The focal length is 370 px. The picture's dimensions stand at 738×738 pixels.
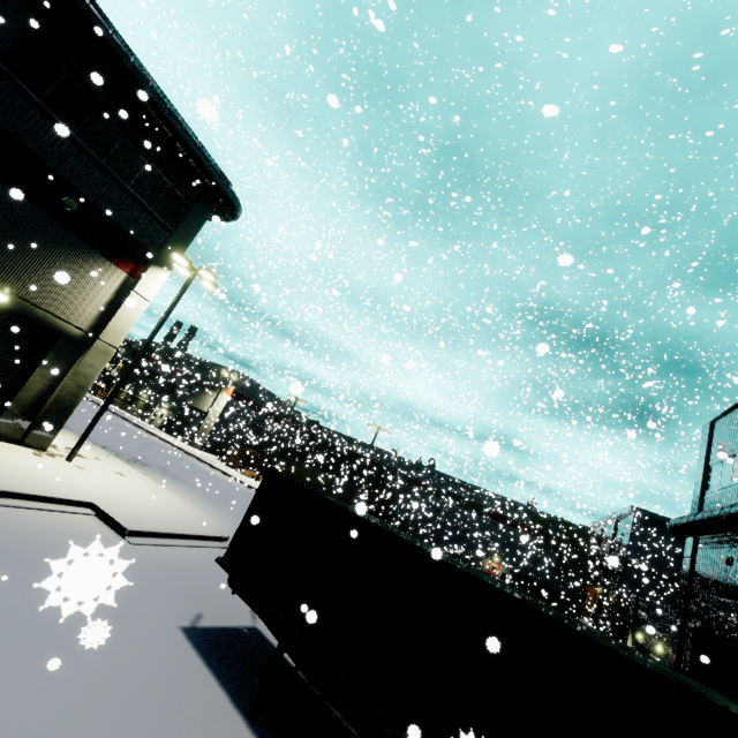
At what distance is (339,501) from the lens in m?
8.66

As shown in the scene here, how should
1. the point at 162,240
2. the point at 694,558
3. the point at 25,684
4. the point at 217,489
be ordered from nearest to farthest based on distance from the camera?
1. the point at 25,684
2. the point at 162,240
3. the point at 694,558
4. the point at 217,489

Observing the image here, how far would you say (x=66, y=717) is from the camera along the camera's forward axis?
4.73m

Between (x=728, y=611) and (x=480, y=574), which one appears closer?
(x=480, y=574)

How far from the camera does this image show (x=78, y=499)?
11.5 metres

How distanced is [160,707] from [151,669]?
868 millimetres

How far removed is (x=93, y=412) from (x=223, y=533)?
31.8 metres

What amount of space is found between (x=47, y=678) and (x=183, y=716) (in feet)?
6.49

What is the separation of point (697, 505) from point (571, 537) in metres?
32.7

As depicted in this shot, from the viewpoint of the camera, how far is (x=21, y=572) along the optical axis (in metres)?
7.20

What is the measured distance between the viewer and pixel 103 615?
278 inches

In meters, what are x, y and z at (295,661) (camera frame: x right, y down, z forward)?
(-1.29, 5.17, 6.52)

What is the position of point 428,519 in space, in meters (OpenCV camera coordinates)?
(8.73, 22.12, 54.25)

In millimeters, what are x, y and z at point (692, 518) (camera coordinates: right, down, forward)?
(15011, 6930, 17125)

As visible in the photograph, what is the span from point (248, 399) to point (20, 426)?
37.0 metres

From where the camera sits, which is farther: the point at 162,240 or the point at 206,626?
the point at 162,240

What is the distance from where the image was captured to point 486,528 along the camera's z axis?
5109cm

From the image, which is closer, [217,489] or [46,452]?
[46,452]

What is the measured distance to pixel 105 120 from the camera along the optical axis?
1429 centimetres

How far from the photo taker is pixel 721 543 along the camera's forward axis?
16578mm

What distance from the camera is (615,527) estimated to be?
179 feet

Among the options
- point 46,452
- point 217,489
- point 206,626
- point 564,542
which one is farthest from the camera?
point 564,542

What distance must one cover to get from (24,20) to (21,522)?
49.8 ft
